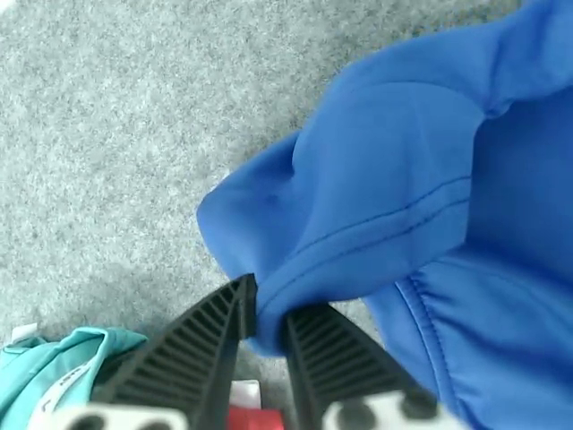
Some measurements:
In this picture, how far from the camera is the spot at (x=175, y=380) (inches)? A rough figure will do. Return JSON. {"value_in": 3}
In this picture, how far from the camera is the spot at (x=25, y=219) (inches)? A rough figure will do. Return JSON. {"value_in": 11}
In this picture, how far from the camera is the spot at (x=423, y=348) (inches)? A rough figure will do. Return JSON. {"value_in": 7}
